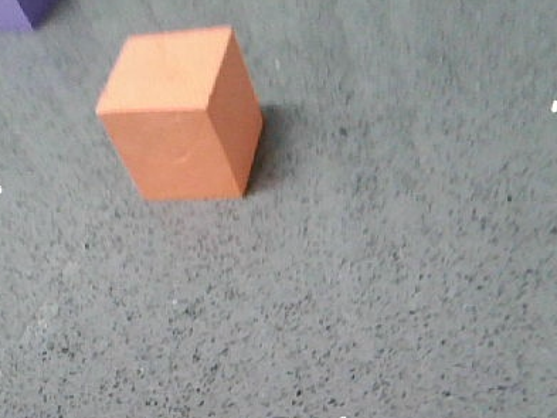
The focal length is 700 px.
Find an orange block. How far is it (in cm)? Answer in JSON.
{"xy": [179, 112], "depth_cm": 33.2}
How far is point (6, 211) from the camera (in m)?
0.415
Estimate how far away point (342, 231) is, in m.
0.342
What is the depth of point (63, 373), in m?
0.332
